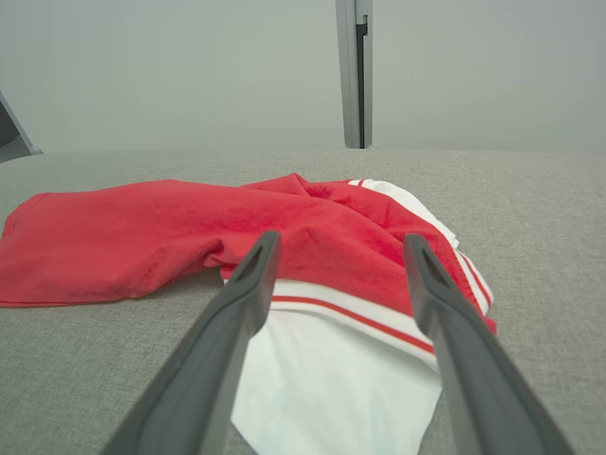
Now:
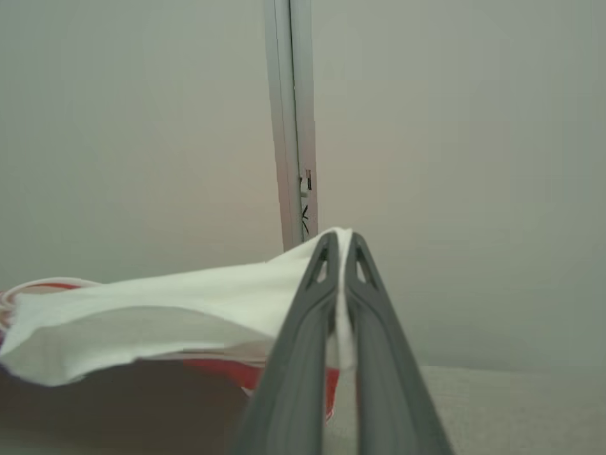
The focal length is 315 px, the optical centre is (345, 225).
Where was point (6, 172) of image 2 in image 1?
[86, 38]
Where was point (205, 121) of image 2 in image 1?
out of view
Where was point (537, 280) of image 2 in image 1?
[568, 105]
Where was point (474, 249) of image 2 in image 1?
[516, 78]
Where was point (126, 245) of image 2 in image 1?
[205, 99]
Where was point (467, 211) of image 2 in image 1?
[512, 40]
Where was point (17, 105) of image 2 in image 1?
out of view
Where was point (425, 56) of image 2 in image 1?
out of view
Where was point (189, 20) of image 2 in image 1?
out of view
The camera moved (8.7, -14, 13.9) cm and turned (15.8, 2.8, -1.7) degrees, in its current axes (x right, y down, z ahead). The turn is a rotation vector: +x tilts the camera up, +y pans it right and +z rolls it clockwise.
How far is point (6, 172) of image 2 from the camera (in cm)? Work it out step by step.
In image 1: (86, 38)
Lens distortion: too large to triangulate
Estimated depth ≈ 62.7 cm
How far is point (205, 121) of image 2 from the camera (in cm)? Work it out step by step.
In image 1: out of view, so can't triangulate
Estimated depth ≈ 53.0 cm
